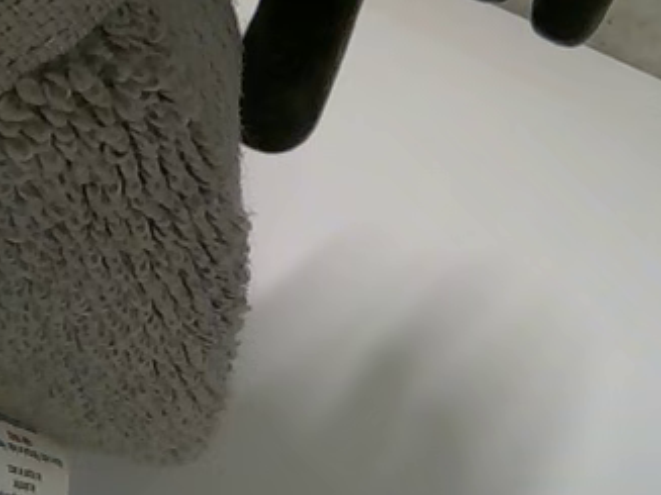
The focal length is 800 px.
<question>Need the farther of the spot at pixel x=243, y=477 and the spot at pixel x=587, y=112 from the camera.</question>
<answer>spot at pixel x=587, y=112</answer>
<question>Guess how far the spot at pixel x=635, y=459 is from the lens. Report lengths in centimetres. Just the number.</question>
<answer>37</answer>
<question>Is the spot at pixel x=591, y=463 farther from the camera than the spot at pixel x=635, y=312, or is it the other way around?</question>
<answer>spot at pixel x=635, y=312</answer>
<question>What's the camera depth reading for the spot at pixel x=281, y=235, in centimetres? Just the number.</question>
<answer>40</answer>
